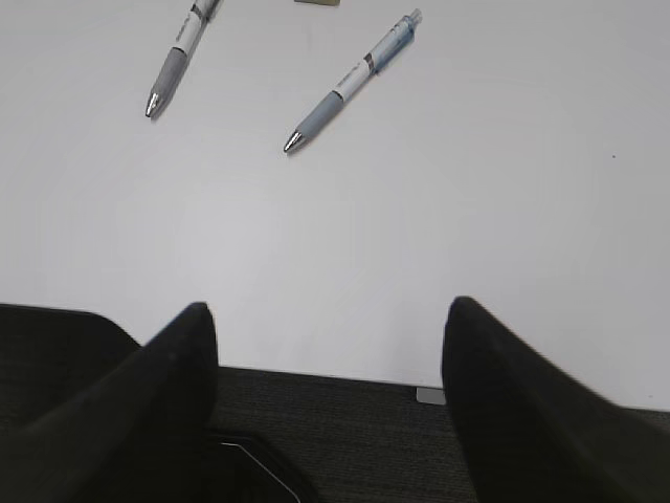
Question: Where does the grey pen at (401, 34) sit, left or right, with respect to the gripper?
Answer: right

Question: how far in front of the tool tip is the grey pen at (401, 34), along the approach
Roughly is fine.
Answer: 29 centimetres

